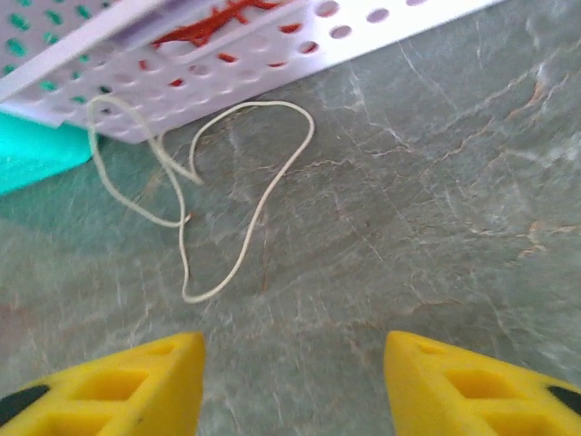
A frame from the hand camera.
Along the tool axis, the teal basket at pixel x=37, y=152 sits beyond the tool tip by thirteen centimetres.
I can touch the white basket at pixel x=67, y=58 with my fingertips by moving eight centimetres to the left, seven centimetres up and six centimetres forward.
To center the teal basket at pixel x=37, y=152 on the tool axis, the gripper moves fifteen centimetres to the left and two centimetres up.
